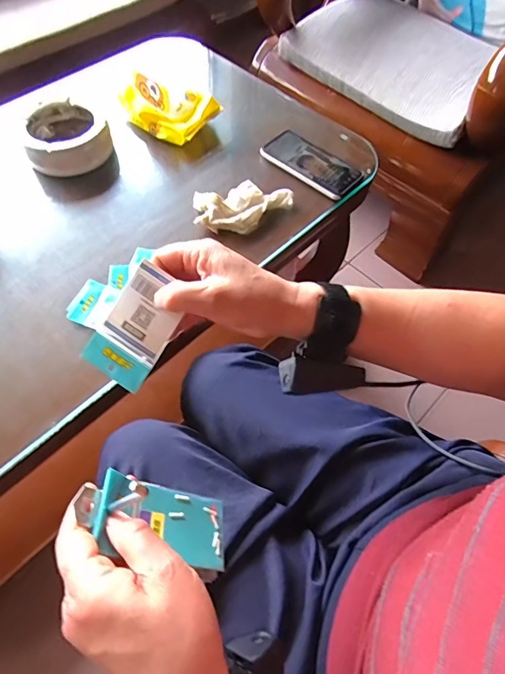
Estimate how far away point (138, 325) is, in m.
0.349
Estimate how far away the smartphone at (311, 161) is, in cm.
71.1
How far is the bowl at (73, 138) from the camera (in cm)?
70.2
